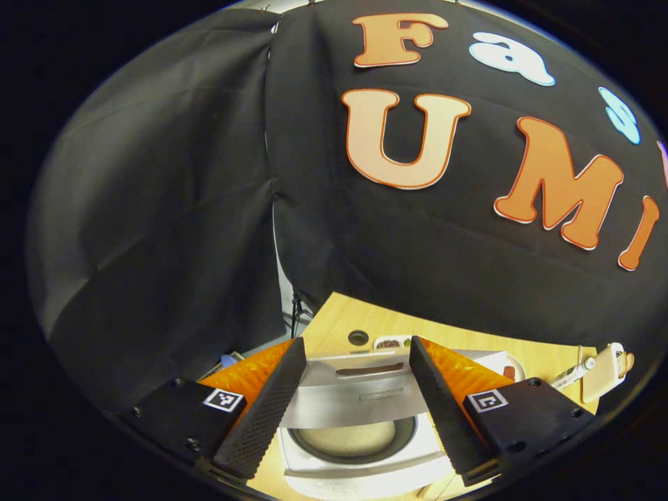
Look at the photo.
- Determine whether the wooden counter at pixel (x=343, y=320) is positioned at a distance of less than 310 mm from the camera.
[1] Yes
[2] No
- 2
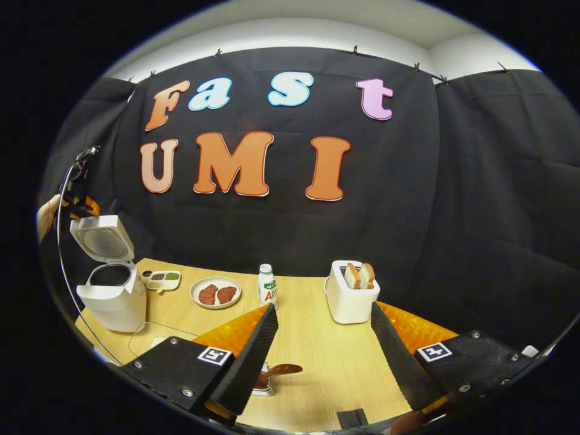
- Determine whether the plate at pixel (x=215, y=293) is positioned at a distance of less than 300 mm from the camera.
[1] No
[2] Yes
- 1
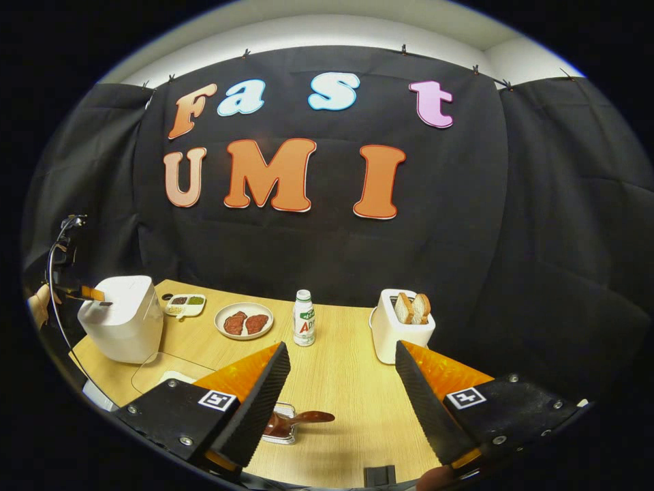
- Determine whether the toaster at pixel (x=400, y=325) is positioned at a distance of less than 300 mm from the camera.
[1] Yes
[2] No
- 2
